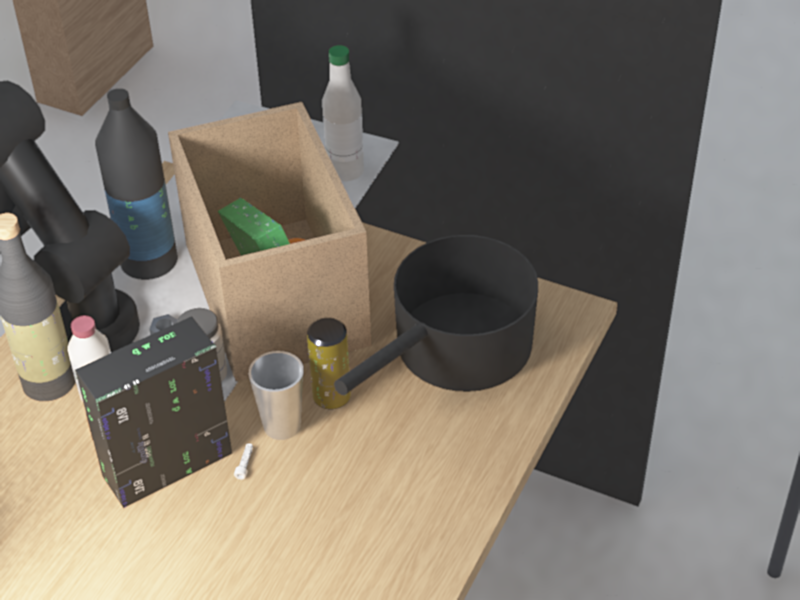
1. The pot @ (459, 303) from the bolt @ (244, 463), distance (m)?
0.42
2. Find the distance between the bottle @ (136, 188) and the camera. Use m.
2.08
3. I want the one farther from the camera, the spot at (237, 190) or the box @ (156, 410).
spot at (237, 190)
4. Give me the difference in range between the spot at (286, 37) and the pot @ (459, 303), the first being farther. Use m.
0.40
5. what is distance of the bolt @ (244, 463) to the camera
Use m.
1.94
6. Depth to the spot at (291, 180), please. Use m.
2.22
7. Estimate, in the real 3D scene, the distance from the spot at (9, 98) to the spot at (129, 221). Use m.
0.28
